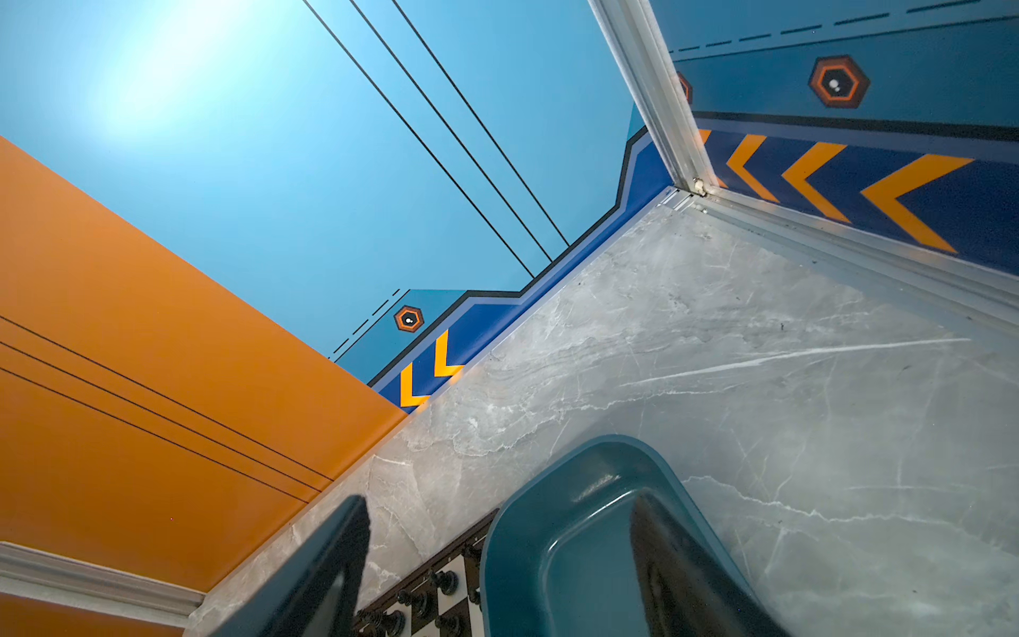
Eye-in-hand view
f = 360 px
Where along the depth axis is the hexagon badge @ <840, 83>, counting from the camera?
28.3 cm.
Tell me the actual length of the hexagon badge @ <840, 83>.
4.7 cm.
